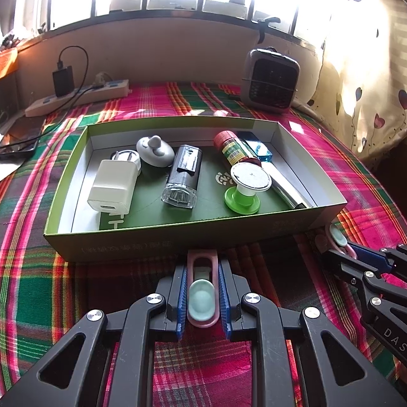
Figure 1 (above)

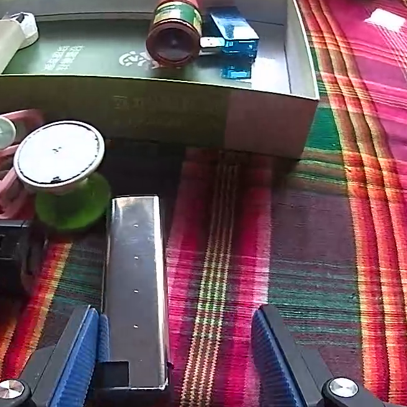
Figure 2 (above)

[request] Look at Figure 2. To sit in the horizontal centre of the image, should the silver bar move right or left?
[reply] Right.
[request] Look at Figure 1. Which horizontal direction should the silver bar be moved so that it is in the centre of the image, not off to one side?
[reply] Left.
